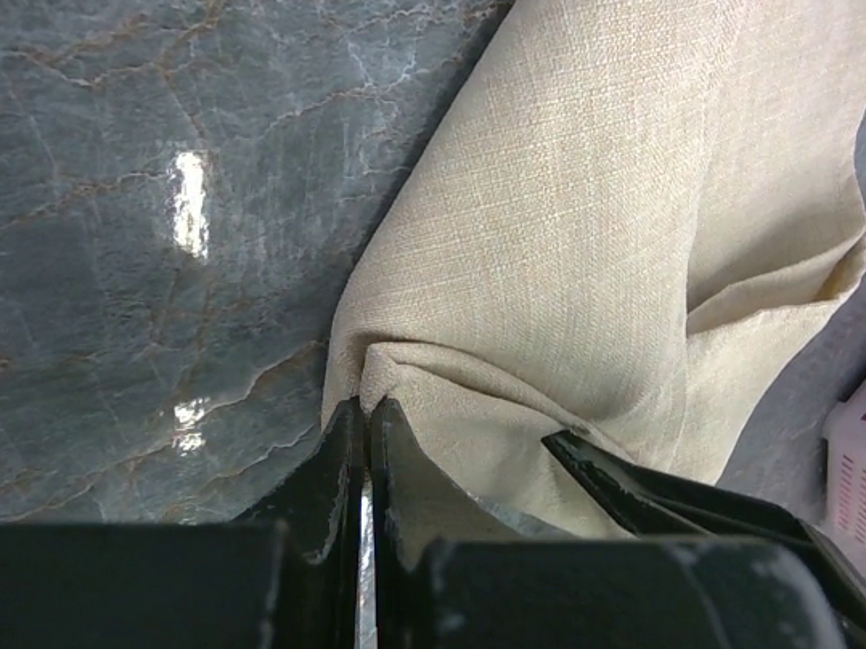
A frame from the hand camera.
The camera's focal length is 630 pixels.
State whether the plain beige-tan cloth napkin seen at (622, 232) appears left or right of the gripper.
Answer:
right
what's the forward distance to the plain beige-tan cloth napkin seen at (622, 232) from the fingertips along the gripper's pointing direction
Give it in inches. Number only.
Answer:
1.7
